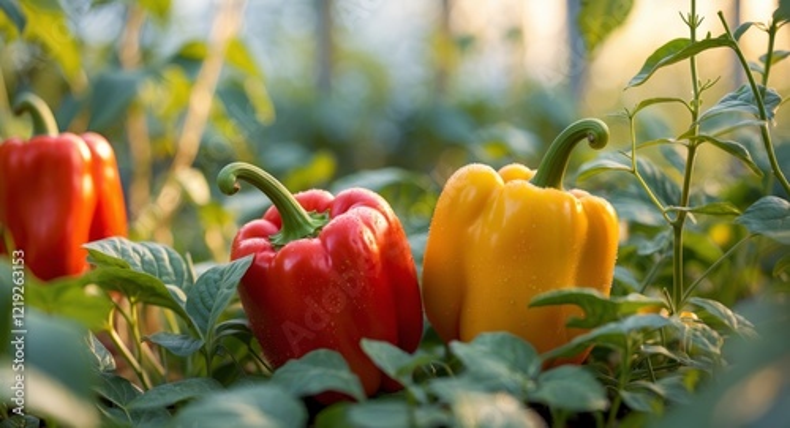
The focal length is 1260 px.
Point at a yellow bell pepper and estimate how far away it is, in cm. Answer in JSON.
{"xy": [517, 248], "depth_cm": 54.9}
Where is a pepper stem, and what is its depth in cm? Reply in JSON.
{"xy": [278, 199], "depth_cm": 57.2}
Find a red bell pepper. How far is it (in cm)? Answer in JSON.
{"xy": [326, 274], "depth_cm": 55.4}
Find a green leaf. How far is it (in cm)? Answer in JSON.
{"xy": [596, 305], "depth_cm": 49.6}
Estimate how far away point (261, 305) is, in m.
0.57
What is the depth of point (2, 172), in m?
0.69
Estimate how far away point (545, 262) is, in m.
0.55
